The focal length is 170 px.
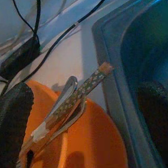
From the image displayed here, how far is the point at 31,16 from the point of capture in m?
0.362

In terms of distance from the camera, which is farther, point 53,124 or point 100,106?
point 100,106

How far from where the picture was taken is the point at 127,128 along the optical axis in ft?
0.614

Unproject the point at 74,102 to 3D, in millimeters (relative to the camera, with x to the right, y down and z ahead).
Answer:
(-8, 15, 129)

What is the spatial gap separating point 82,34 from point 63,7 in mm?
89

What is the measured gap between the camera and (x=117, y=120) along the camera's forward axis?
0.656 ft

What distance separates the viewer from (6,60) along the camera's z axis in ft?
1.446

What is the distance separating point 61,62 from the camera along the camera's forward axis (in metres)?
0.334

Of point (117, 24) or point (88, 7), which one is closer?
point (117, 24)

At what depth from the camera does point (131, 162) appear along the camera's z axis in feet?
0.538

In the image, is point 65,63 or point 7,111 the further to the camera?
point 65,63

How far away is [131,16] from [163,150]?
265 mm

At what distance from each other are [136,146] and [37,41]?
13.19 inches

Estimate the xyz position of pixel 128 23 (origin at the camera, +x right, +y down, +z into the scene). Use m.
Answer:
(0.077, -0.105, 0.289)

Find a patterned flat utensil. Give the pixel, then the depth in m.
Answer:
(72, 98), 0.130 m

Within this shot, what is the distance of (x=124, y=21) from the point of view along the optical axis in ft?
0.974

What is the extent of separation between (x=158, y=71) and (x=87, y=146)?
9.16 inches

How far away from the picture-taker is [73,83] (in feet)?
0.465
